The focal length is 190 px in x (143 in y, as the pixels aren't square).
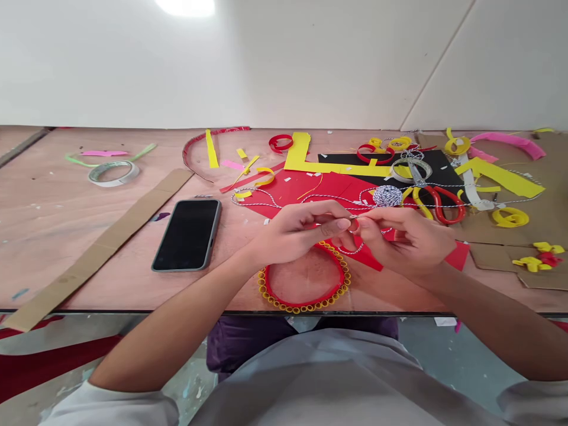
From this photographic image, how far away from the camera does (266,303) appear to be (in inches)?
10.67

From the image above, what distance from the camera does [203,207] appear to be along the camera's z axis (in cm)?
36.4

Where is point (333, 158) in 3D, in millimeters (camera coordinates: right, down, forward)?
(122, -178, 446)

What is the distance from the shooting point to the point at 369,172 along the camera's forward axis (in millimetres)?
405

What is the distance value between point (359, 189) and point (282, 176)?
17.2 cm

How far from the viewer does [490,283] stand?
262 mm

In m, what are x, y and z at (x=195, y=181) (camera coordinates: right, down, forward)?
(-0.188, -0.092, 0.425)

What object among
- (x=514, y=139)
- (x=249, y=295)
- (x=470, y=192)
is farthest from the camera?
(x=514, y=139)

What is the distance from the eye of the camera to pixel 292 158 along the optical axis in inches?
17.62

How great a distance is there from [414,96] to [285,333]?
840mm

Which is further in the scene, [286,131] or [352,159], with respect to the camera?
[286,131]

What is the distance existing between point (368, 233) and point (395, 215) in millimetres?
34

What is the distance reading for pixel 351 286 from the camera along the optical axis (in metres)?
0.27

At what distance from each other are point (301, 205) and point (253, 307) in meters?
0.21

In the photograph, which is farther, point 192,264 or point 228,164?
point 228,164

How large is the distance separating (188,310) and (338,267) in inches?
7.90

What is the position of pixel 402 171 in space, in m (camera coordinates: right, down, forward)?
(0.271, -0.127, 0.399)

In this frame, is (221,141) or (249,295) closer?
(249,295)

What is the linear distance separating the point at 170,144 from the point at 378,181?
527mm

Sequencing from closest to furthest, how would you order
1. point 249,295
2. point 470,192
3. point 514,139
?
point 249,295 < point 470,192 < point 514,139

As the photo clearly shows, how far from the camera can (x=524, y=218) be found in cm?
29.6

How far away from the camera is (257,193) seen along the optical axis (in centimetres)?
39.2

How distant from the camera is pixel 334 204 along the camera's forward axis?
193mm
